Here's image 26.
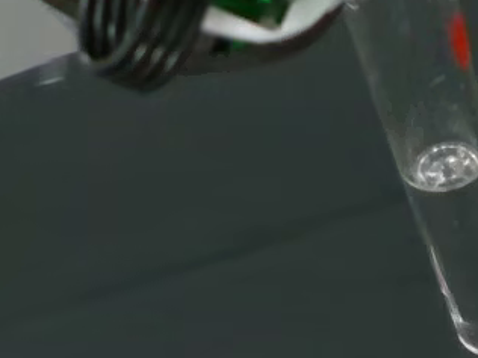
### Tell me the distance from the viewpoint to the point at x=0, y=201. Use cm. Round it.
Approximately 73 cm.

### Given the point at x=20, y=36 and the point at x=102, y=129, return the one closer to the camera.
The point at x=102, y=129.

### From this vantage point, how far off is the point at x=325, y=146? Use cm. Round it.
Approximately 64 cm.

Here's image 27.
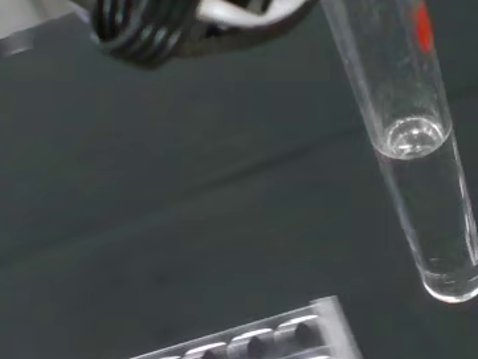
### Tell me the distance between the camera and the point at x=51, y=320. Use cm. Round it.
Approximately 53 cm.

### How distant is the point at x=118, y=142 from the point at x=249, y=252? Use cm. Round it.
Approximately 18 cm.

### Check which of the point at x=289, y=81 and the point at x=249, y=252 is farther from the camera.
The point at x=289, y=81.

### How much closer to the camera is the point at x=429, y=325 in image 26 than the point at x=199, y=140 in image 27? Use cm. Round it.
13 cm.

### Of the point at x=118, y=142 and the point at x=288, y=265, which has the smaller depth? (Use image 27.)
The point at x=288, y=265.

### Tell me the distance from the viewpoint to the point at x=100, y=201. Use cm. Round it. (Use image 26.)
Approximately 68 cm.

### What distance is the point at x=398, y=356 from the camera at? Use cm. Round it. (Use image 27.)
Approximately 45 cm.

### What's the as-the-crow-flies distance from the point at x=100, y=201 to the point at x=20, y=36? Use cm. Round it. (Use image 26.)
Approximately 93 cm.

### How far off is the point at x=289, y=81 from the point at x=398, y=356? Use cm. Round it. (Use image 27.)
Approximately 28 cm.

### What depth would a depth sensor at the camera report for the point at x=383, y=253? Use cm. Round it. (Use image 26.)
Approximately 55 cm.

